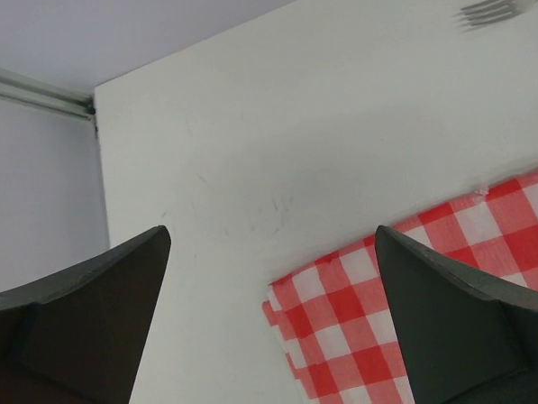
> whats the distance to the fork at (517, 0) from the gripper fingers
0.331 m
